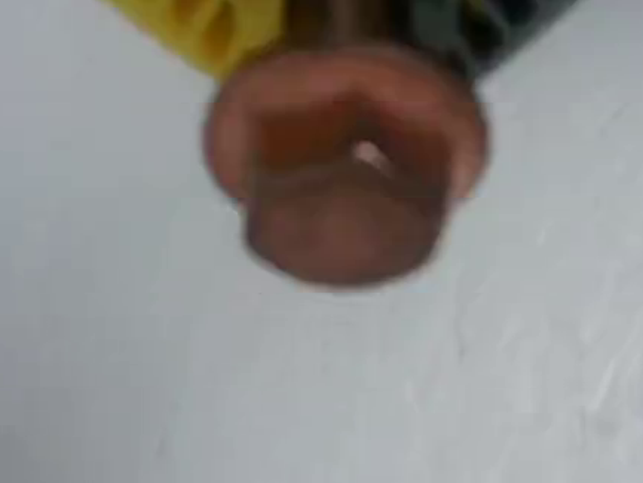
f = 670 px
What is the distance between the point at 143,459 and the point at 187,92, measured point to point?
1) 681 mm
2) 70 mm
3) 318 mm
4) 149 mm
4)
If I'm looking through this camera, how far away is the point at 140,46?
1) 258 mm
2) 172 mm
1)
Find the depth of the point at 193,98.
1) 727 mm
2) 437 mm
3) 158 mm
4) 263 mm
4)
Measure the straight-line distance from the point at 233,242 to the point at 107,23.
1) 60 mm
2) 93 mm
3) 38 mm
2)
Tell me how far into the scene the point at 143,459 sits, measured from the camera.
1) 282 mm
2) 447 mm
1)
